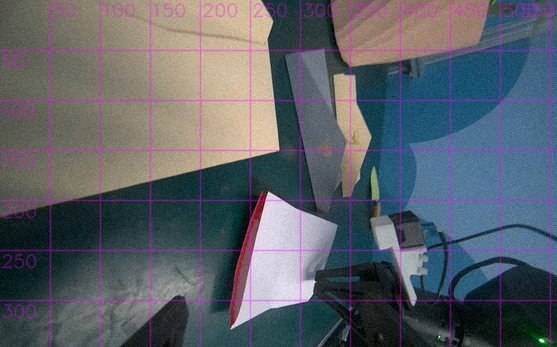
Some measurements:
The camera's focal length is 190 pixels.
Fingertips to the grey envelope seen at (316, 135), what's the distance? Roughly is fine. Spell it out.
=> Twenty-one centimetres
